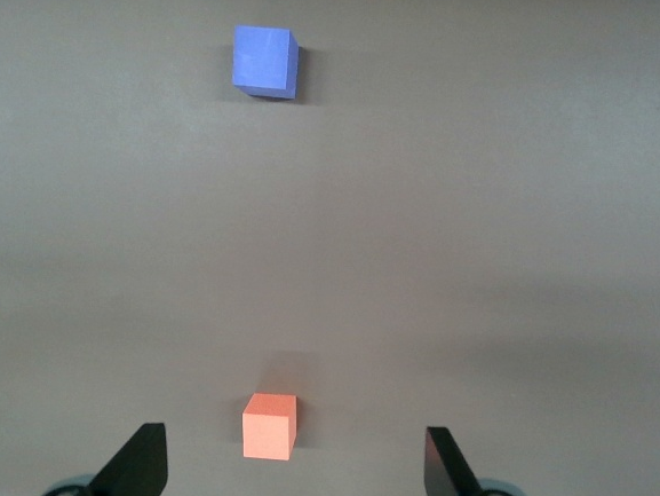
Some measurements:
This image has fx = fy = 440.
Tell me the width of the orange block @ (269, 417) in the real world. No need to be exact. Tell me briefly. -> 7 cm
What's the distance from my viewpoint to the blue block @ (265, 50)? No need to be exact. Tell me briefly. -> 47 cm.
how far away is the orange block @ (269, 417) from the camera in this shot
No need to be exact. Answer in a sentence. -> I'd say 57 cm.
